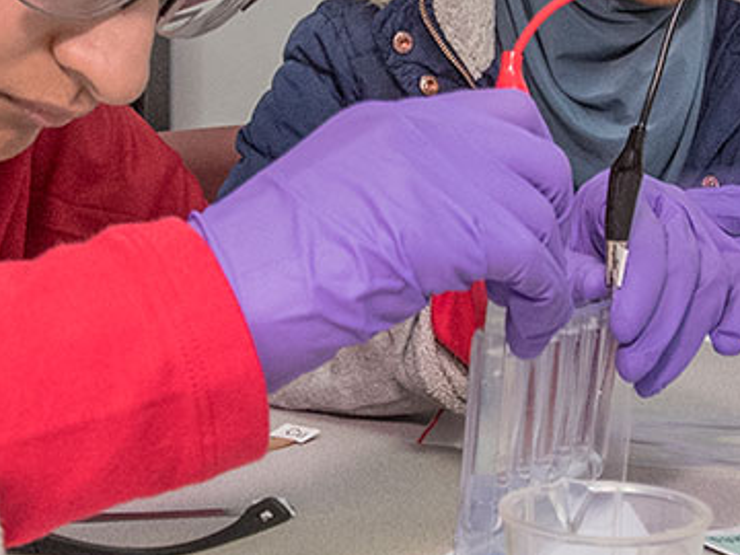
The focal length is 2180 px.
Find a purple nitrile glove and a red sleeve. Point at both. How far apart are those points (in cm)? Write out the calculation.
Purple nitrile glove: pixel (399, 227), depth ≈ 69.6 cm
Red sleeve: pixel (101, 373), depth ≈ 62.2 cm
Gap across the image ≈ 9.8 cm
Depth gap = 69.6 - 62.2 = 7.4 cm
Total distance = √(gap across the image² + depth gap²) = √(9.8² + 7.4²) = 12.3 cm
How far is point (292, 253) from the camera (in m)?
0.674
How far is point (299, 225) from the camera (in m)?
0.683
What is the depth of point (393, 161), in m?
0.713
